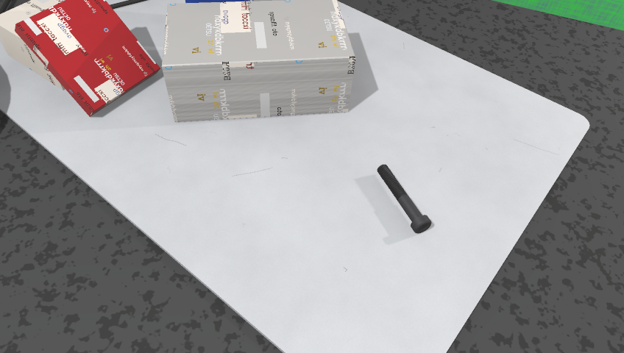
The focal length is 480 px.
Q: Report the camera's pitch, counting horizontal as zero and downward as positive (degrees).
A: 50 deg
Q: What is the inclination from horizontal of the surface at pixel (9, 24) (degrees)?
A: 0 deg
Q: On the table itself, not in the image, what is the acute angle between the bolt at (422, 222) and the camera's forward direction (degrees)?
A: 27 deg
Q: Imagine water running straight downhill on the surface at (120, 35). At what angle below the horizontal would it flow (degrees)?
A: 40 deg
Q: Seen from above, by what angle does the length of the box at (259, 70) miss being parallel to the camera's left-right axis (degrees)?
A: 8 deg
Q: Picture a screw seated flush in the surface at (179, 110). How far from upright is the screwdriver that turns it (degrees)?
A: 90 deg
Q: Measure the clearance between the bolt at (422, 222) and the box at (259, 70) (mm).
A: 64 mm
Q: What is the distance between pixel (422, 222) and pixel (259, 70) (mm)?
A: 150 mm
